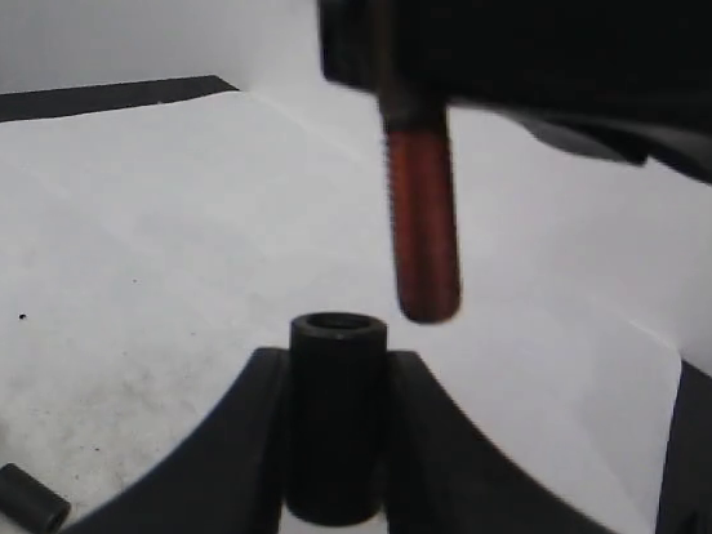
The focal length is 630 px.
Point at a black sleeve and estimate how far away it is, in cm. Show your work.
Location: (337, 425)
Edges: (332, 527), (341, 313)
Size in pixels = √((341 − 332)² + (527 − 313)²) = 214 px
Actual size ≈ 3.6 cm
Depth = focal length × actual size / size in pixels = 630 × 3.6 / 214 = 10.6 cm
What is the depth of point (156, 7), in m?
0.824
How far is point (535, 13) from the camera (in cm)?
7.4
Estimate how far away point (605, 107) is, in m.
0.084
